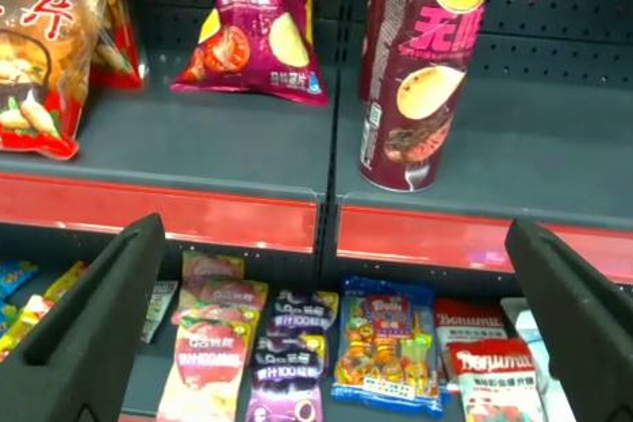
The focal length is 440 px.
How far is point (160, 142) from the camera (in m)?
0.380
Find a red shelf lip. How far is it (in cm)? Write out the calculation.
Location: (207, 217)
Opposite edges: (91, 230), (96, 182)
Span in the image = √((96 − 91)² + (230 − 182)²) = 48 px
Physical span ≈ 3.9 cm
Depth = focal length × physical span ÷ span in the image = 440 × 3.9 ÷ 48 = 35.8 cm
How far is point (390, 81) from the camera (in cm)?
30.4
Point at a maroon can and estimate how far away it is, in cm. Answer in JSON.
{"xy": [430, 27], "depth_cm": 26.7}
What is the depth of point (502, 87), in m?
0.527
